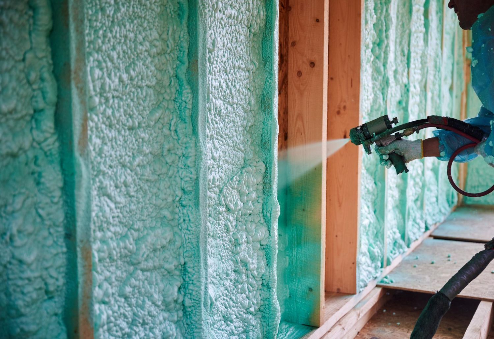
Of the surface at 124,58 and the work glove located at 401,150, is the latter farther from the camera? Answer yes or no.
Yes
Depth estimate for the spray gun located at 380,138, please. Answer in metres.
Around 2.30 m
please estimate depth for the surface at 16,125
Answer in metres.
Around 1.69 m
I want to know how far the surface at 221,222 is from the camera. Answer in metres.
Around 2.19 m
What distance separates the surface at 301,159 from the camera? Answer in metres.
Around 2.68 m
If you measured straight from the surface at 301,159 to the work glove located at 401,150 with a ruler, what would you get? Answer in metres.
Around 0.46 m
